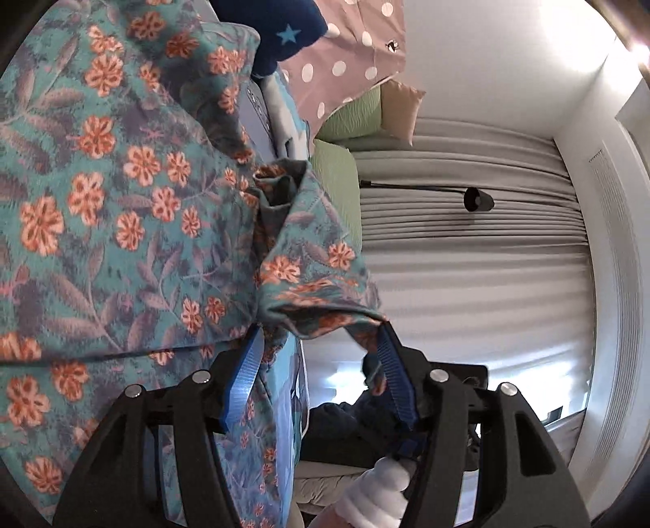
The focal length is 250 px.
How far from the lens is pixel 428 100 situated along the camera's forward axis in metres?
1.20

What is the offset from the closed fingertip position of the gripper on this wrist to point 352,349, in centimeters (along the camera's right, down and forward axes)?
(15.7, 40.6, 111.4)

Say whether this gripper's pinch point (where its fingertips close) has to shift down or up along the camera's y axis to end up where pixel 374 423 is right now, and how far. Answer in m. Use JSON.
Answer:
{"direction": "down", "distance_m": 0.105}

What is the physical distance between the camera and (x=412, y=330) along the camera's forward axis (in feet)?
3.98

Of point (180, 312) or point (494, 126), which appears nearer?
point (180, 312)

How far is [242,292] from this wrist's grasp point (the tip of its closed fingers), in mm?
86

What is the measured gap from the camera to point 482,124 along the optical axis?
1.28 m

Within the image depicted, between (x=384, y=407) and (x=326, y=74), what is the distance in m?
0.96

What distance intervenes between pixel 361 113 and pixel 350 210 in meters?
0.51

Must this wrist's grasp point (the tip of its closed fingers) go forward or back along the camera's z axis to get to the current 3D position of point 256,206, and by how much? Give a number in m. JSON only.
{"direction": "forward", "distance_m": 0.076}

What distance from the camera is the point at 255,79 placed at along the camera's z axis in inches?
10.80

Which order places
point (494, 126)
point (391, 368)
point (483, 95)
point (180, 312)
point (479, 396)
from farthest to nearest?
point (494, 126)
point (483, 95)
point (180, 312)
point (391, 368)
point (479, 396)

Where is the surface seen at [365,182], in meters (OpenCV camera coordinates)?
(0.242, -0.462, 1.338)

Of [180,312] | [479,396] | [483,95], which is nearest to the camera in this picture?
[479,396]

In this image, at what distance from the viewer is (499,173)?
46.94 inches

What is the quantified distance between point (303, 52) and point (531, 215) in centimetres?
146.1

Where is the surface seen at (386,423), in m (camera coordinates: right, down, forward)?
(0.056, 0.136, 0.178)

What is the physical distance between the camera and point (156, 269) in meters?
0.10

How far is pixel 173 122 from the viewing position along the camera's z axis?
102 millimetres

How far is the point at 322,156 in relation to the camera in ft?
3.60

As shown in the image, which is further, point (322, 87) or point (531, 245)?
point (531, 245)

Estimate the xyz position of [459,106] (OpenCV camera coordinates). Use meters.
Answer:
(0.888, -1.020, 1.194)

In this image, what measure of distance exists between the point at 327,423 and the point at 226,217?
824 millimetres

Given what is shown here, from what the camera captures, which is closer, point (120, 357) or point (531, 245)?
point (120, 357)

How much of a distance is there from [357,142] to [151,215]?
147.4cm

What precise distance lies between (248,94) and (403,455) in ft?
1.24

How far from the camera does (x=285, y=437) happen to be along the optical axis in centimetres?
27.5
